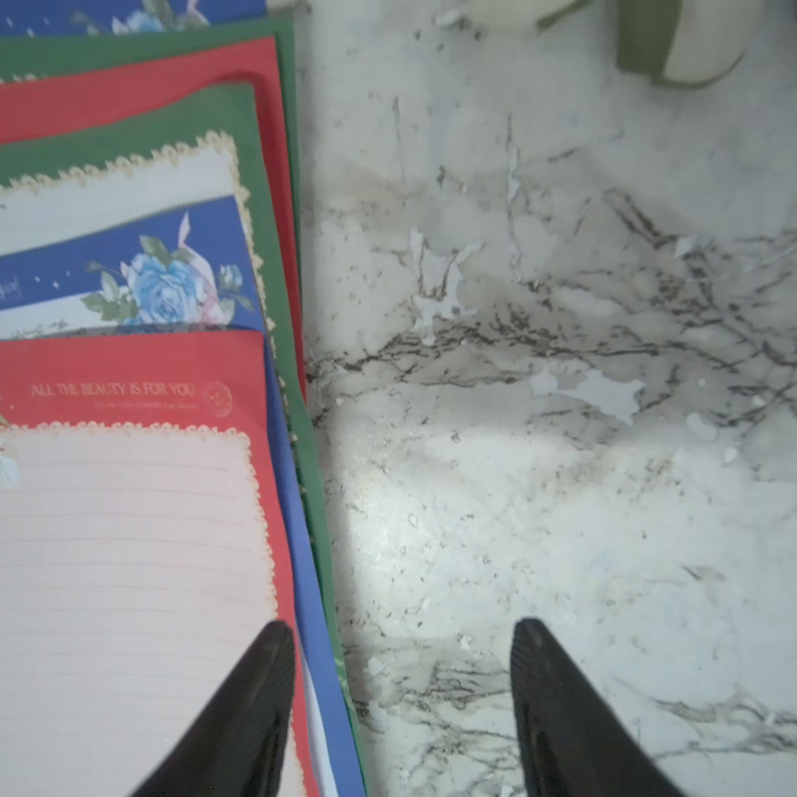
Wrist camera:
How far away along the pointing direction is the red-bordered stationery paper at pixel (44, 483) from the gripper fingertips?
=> 6.2 cm
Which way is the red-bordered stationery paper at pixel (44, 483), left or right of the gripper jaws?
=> left
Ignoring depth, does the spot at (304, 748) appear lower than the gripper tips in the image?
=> yes
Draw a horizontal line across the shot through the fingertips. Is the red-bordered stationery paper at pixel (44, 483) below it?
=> no
